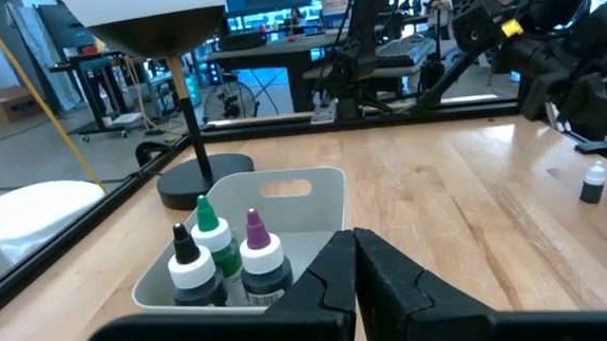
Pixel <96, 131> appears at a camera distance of 421 cm.
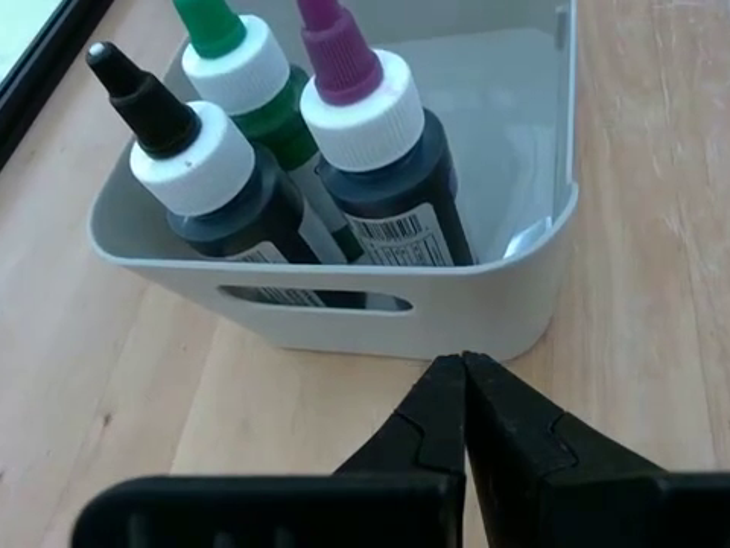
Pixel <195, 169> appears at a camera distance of 12 cm.
